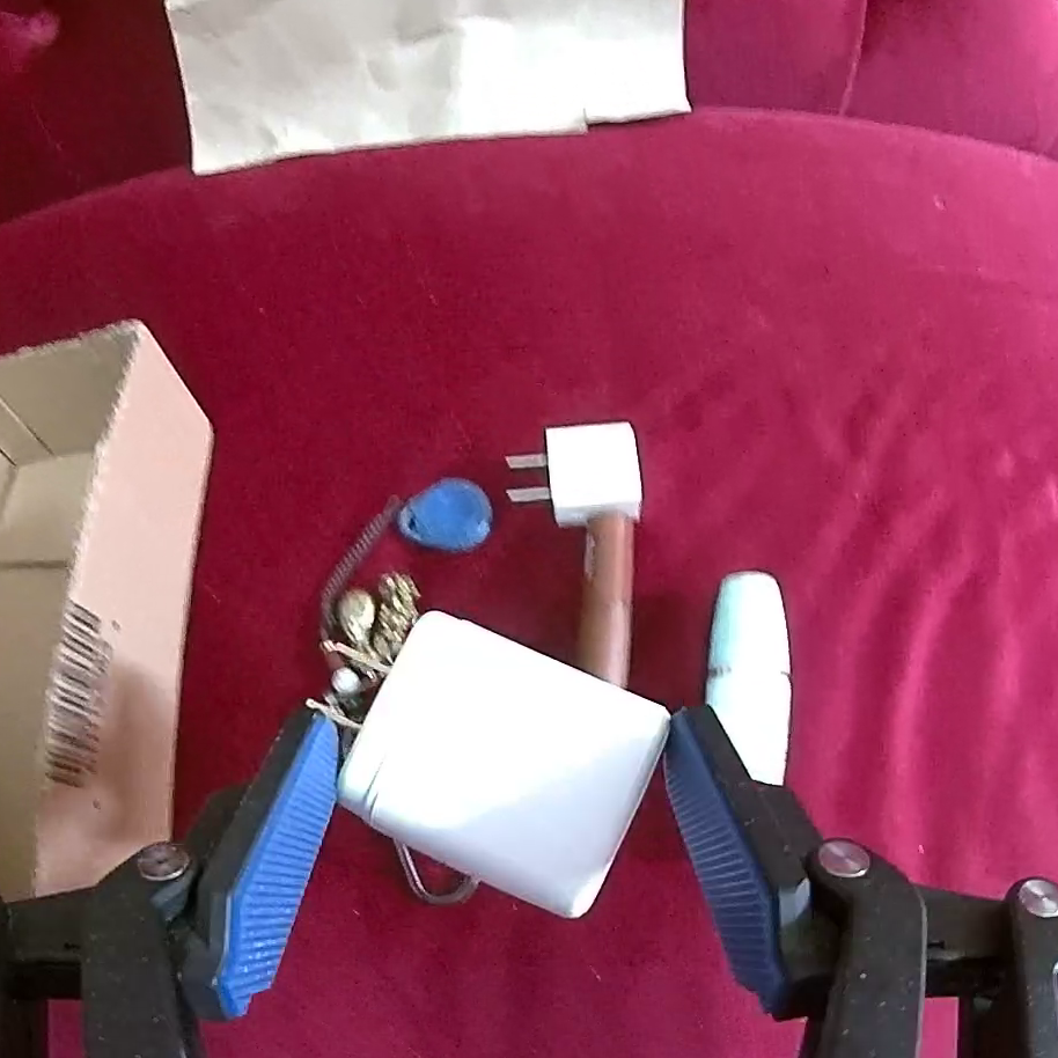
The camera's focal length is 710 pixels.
### Hey, could you tell me where the large white charger sits relative to the gripper camera? Give me x, y, z in cm, with the axes defined as x right, y down, z forward.
(-0.2, 3.8, 11.8)

